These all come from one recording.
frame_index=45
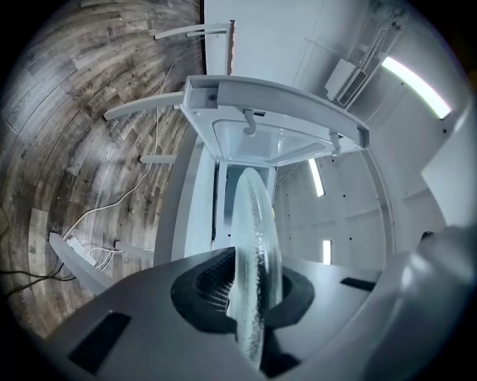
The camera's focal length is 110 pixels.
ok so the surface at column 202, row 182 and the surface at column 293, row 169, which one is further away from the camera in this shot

The surface at column 293, row 169 is further away.

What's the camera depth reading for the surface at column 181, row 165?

Roughly 0.219 m from the viewpoint.

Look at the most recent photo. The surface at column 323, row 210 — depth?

Close to 2.729 m.

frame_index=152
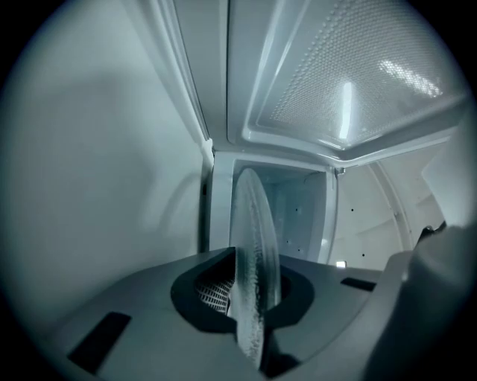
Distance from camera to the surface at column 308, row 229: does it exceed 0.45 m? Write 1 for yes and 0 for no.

0

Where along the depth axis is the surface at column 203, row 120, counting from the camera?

About 0.084 m.

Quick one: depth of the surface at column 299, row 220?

I'd say 0.272 m.

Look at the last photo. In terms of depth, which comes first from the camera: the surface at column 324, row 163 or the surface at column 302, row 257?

The surface at column 324, row 163, I think.

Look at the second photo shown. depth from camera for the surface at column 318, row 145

That's 0.119 m.

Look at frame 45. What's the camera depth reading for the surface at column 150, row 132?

0.794 m or so.

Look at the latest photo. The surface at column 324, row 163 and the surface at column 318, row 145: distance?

~0.058 m

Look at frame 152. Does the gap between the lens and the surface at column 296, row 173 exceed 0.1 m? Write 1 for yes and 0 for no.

1

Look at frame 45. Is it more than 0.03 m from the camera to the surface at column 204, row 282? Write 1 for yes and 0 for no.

1

